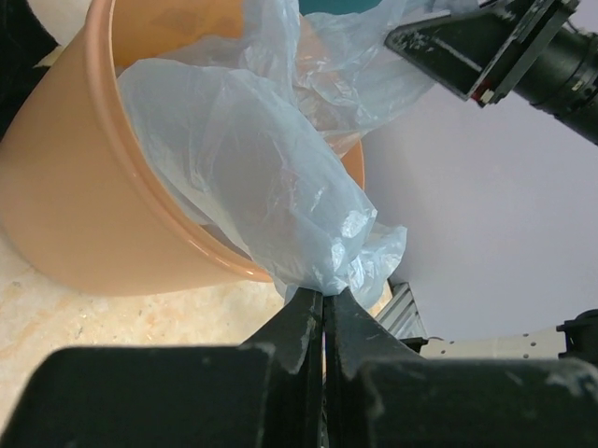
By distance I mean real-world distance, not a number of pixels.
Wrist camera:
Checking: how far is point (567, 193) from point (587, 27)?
Approximately 0.270 m.
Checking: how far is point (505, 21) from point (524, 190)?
Approximately 0.525 m.
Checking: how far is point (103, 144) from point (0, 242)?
Approximately 0.228 m.
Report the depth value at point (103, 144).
Approximately 0.208 m.
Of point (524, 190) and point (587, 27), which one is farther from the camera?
Point (524, 190).
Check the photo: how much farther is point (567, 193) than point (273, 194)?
Approximately 0.528 m.
